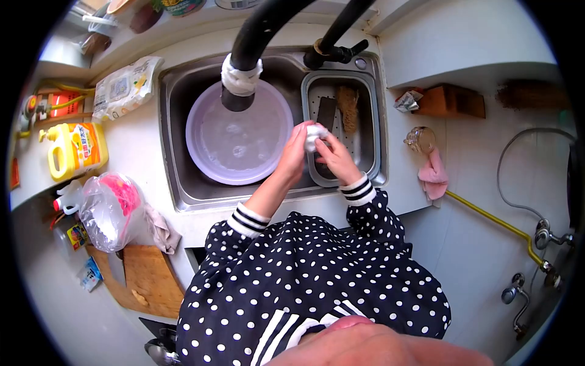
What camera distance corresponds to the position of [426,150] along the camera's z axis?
0.460 m

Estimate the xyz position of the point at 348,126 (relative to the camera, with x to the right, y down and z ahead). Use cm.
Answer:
(15.9, -18.4, 53.8)

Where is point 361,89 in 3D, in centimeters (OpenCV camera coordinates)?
(20.2, -30.1, 49.9)

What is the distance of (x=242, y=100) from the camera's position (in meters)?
0.222

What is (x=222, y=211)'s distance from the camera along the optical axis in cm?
45.8

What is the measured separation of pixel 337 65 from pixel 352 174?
0.331m

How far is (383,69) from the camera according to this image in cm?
41.9

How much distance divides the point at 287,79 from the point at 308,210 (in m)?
0.427

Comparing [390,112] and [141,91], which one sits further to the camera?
[390,112]

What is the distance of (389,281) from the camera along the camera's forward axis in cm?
22.1

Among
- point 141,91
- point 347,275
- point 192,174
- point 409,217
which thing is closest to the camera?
point 347,275

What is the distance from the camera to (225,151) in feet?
1.872

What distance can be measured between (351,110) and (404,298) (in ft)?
1.646

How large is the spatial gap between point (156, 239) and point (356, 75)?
73.0cm

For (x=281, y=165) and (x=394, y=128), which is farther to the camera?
(x=394, y=128)

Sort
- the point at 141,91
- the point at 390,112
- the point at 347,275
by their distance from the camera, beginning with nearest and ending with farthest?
the point at 347,275 → the point at 141,91 → the point at 390,112

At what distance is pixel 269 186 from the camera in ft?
1.124

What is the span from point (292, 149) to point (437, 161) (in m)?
0.463

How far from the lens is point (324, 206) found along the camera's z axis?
19.92 inches

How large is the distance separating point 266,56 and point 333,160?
356 millimetres

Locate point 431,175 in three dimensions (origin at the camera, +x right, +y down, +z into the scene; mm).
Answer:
(419, -34, 470)

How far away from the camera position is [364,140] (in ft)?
1.819

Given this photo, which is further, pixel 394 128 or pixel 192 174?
pixel 192 174
